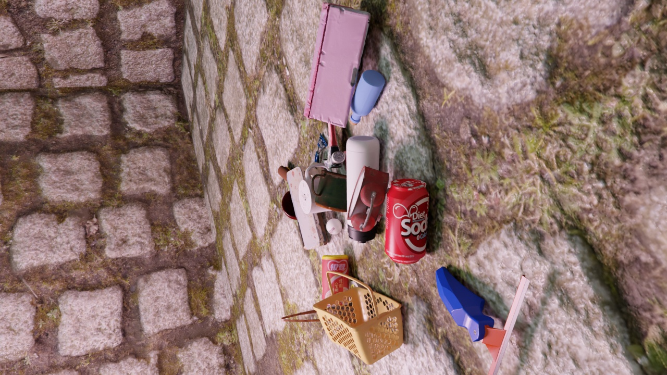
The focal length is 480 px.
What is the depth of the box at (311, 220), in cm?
126.9
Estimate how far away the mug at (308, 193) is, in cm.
117.5
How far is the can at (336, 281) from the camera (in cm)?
118.4
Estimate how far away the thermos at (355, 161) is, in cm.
102.8
